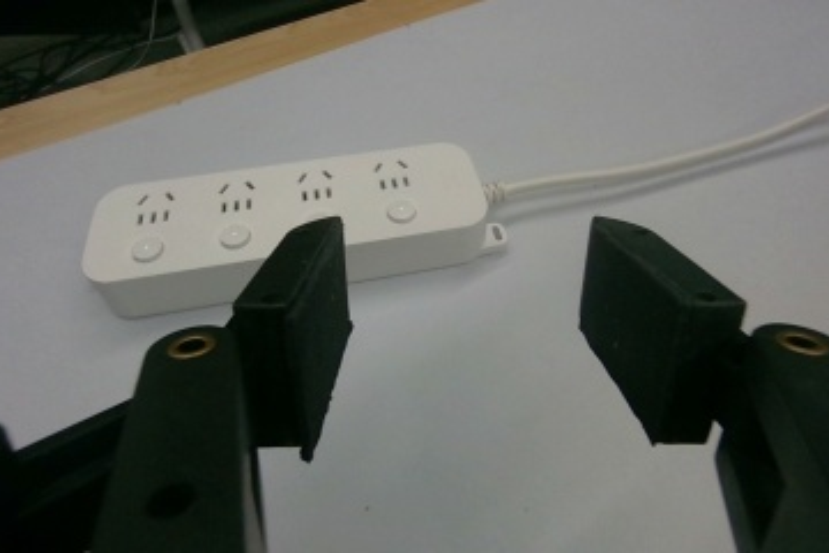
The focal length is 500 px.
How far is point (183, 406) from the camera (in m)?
0.06
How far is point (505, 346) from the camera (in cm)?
24.7
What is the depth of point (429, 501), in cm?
20.3
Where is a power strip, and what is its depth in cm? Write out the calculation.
Pixel: (183, 236)
Edges: (84, 259), (482, 194)
Size in the image = √((482 - 84)² + (259 - 194)²) = 403 px
Physical size ≈ 20.0 cm
Depth = focal length · physical size / size in the image = 500 · 20.0 / 403 = 24.8 cm
